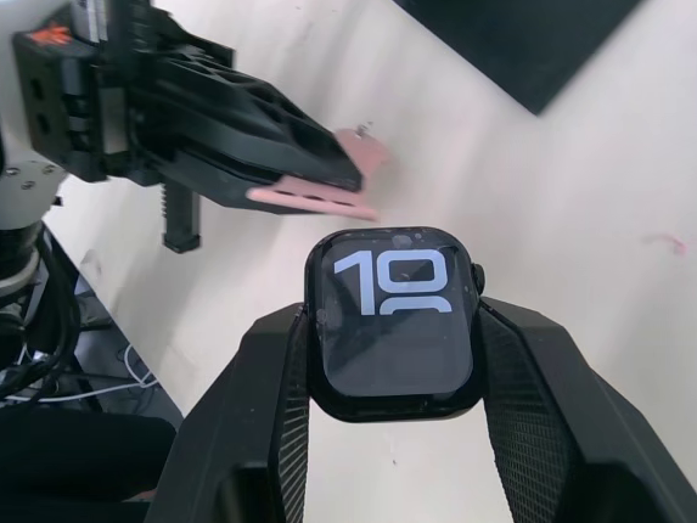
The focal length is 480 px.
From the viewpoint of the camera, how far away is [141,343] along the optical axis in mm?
326

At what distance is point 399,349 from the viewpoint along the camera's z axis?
0.09 metres

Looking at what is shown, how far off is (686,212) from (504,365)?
10.7 centimetres

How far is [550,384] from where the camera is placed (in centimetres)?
6.5

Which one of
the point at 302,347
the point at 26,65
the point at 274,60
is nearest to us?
the point at 302,347

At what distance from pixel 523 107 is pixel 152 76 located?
13.3 cm

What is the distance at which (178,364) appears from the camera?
0.969ft

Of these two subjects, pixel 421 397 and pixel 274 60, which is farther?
pixel 274 60

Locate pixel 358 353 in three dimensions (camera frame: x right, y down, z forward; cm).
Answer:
(0.2, 1.7, 8.8)

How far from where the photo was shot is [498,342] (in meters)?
0.08

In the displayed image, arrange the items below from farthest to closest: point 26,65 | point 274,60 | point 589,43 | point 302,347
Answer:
1. point 274,60
2. point 589,43
3. point 26,65
4. point 302,347

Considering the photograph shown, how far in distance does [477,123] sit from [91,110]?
0.460ft

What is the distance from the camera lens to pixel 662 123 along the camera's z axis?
6.08 inches

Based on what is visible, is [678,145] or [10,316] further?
[10,316]

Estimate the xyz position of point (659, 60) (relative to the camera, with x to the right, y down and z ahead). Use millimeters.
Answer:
(102, -66, 158)

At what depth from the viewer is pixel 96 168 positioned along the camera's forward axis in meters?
0.14

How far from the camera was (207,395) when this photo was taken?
67mm

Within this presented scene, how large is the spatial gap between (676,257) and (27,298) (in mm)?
344

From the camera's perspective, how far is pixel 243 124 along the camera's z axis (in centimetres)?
12.3

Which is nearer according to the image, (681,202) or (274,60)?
(681,202)

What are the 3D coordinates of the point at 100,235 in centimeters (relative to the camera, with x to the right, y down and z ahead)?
(-20.6, -2.2, 39.4)

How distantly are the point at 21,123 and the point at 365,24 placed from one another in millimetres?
168

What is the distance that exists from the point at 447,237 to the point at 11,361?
0.33 m
